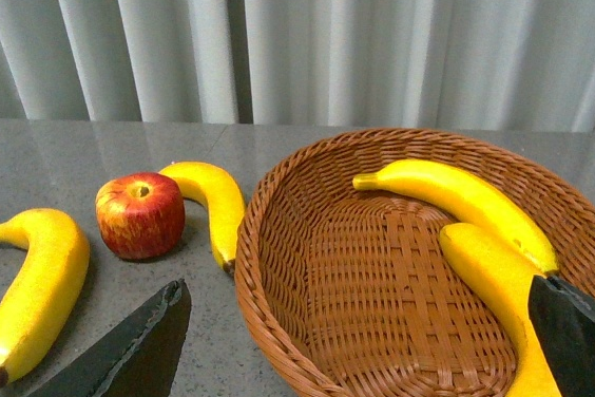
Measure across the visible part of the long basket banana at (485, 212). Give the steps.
Real size ≈ 15.7 cm
Edge pixels: (384, 168), (547, 240)
Apparent size = sqrt((547 - 384)^2 + (240 - 168)^2) = 178 px
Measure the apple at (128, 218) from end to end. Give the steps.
Real size ≈ 6.9 cm
Edge pixels: (98, 226), (183, 205)
Apparent size = sqrt((183 - 98)^2 + (226 - 205)^2) = 88 px
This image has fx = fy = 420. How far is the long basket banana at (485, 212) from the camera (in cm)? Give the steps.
Depth = focal length * real size / apparent size = 420 * 15.7 / 178 = 37.0 cm
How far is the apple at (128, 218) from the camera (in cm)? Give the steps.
Depth = focal length * real size / apparent size = 420 * 6.9 / 88 = 32.9 cm
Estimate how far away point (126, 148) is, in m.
0.56
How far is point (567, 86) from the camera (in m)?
0.61
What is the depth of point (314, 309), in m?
0.29
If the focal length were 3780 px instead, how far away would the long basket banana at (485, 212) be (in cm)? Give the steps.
Depth = focal length * real size / apparent size = 3780 * 15.7 / 178 = 333.4 cm
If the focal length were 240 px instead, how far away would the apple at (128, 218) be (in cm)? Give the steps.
Depth = focal length * real size / apparent size = 240 * 6.9 / 88 = 18.8 cm
